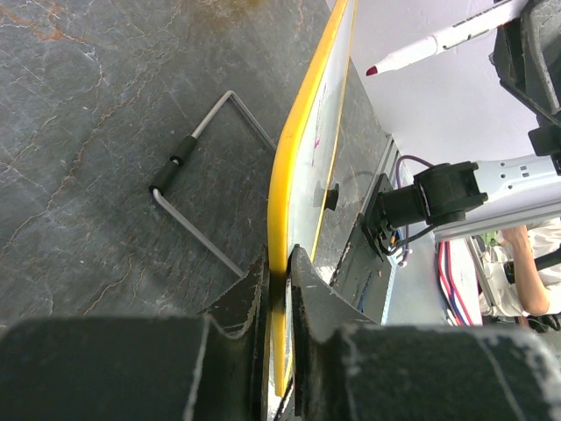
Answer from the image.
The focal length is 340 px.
- What's the z-distance of the surface at 96,189 from the camera? Round it.
- 20 centimetres.
- What depth would a depth sensor at the camera report for the surface at 420,84? Round it.
- 74 centimetres.
- For my depth test, please say which of the surface at 477,196 and the surface at 266,263 is the farther object.
- The surface at 477,196.
- Please report the distance between the lens and the surface at 230,172. Round it.
- 30 centimetres.
- Which is more close to camera, the surface at 130,15 or the surface at 506,43?
- The surface at 506,43.
- Compute the norm of the vector from the surface at 506,43 to the surface at 230,172. Round it.
- 21 centimetres.
